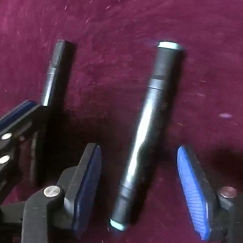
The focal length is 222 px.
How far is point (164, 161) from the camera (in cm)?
15.9
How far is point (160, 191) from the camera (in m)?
0.155
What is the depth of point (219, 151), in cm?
14.4
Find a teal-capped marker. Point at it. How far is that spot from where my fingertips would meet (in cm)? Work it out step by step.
Where the fingertips would meet: pixel (139, 152), depth ~ 12.9 cm
Teal-capped marker: pixel (152, 120), depth ~ 15.5 cm
Ahead = object depth - fingertip depth = 15.5 - 12.9 = 2.6 cm
Right of the fingertips ~ 1.0 cm
Down from the fingertips ~ -1.6 cm
Total distance = sqrt(ahead**2 + right**2 + down**2) = sqrt(2.6**2 + 1.0**2 + (-1.6)**2) = 3.2 cm
